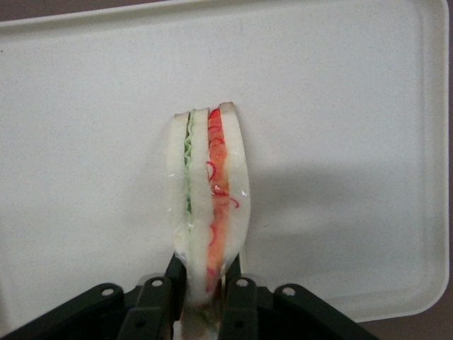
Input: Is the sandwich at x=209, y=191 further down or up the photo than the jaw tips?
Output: The sandwich at x=209, y=191 is further up in the photo.
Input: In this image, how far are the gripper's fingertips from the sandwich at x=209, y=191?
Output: About 0.045 m straight-line.
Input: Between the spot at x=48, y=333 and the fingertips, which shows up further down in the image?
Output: The spot at x=48, y=333 is further down in the image.
